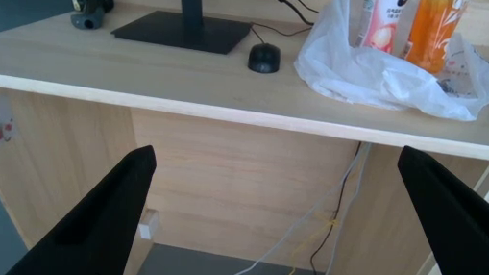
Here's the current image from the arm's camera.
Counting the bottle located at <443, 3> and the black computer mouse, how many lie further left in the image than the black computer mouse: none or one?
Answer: none
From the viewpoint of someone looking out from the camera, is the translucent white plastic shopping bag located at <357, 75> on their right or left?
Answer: right
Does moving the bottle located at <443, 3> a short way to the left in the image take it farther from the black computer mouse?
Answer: no
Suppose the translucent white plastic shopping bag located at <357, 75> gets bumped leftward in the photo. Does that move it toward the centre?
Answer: yes
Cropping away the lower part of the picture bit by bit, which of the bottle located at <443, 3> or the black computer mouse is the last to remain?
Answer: the bottle
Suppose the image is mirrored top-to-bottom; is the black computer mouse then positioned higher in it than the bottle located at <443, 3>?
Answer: yes
